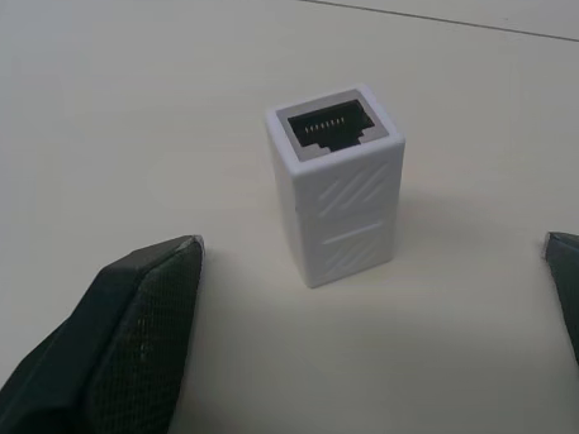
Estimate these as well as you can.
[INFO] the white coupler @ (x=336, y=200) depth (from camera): 8.8 cm
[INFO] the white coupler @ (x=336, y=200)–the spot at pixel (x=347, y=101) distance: 1.8 cm
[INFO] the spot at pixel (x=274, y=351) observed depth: 9.8 cm
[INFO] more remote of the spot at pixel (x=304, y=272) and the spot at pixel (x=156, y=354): The spot at pixel (x=304, y=272)
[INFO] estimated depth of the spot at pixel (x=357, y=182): 8.7 cm
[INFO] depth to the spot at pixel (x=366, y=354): 9.6 cm
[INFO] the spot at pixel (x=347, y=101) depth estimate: 9.0 cm
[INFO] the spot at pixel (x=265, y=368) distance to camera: 9.5 cm
